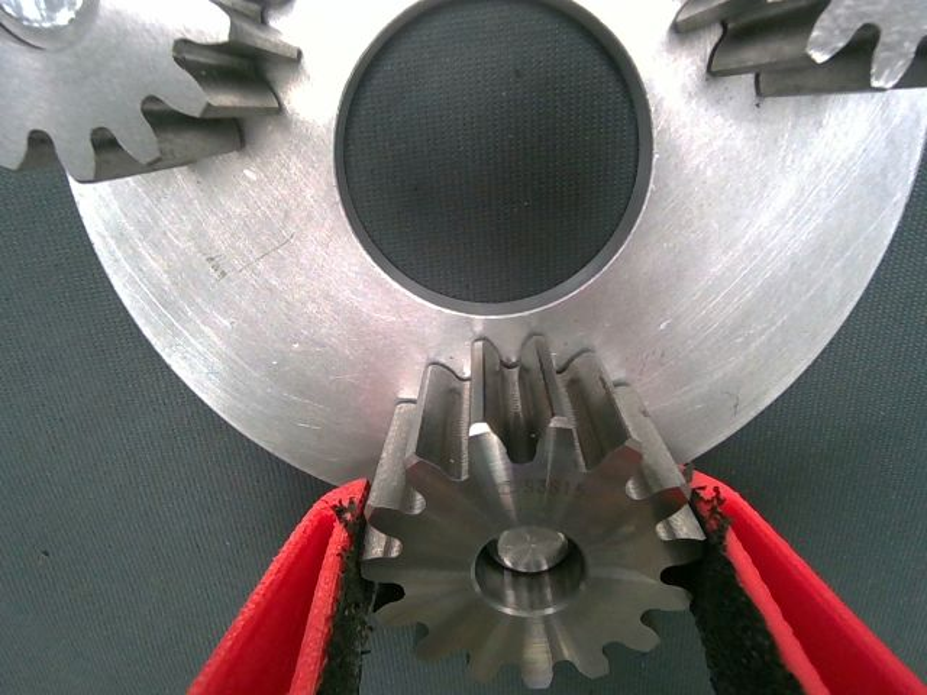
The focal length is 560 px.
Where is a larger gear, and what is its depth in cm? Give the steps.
Pixel: (529, 558)
Endpoints: (374, 481), (699, 548)
Span in the image = sqrt((699 - 374)**2 + (548 - 481)**2) = 332 px
True span ~ 4.7 cm
Distance from the camera = focal length * true span / span in the image = 560 * 4.7 / 332 = 7.9 cm
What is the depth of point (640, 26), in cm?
7.9
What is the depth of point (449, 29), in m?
0.09
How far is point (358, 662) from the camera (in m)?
0.08
